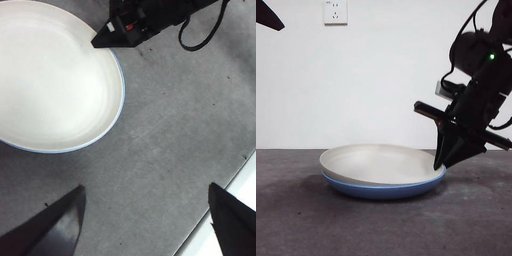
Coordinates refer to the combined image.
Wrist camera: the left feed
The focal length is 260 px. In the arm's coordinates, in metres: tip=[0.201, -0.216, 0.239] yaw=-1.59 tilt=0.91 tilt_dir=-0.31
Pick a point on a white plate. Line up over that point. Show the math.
White plate: pixel (35, 77)
Going straight down, the gripper lands at: (85, 240)
Error right in the picture: about -0.087 m
Error up in the picture: about 0.178 m
Picture right, in the arm's axes = (cos(yaw), sin(yaw)) = (cos(-1.59), sin(-1.59)) = (-0.019, -1.000)
Picture up, in the arm's axes = (-sin(yaw), cos(yaw)) = (1.000, -0.019)
Move = error right * picture right + error up * picture up = -0.087 * (-0.019, -1.000) + 0.178 * (1.000, -0.019) = (0.180, 0.084) m
Goal = tip + move = (0.201, -0.216) + (0.180, 0.084) = (0.381, -0.132) m
Distance to move = sqrt(0.180^2 + 0.084^2) = 0.199 m
Lined up before moving (within 0.02 m)? 0.199 >= 0.02, so no
